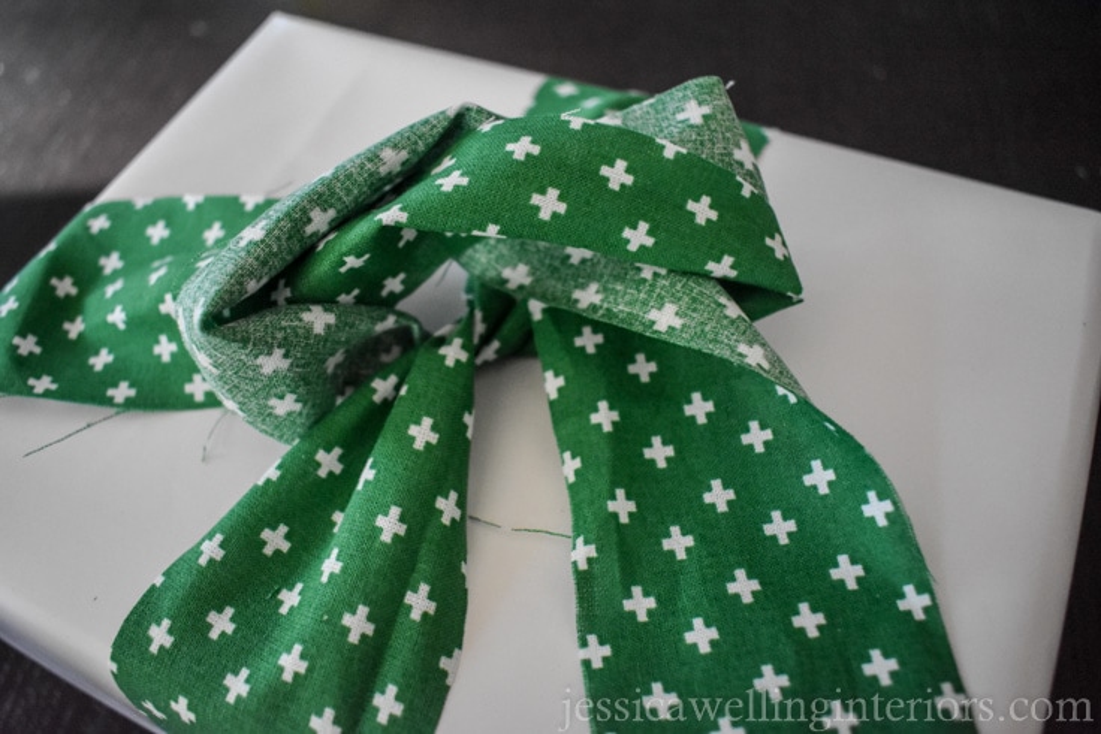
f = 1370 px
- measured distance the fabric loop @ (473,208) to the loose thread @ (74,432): 12.9cm
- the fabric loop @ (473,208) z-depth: 32.0cm
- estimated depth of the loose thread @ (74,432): 36.3cm
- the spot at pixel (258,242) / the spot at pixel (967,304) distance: 18.6cm
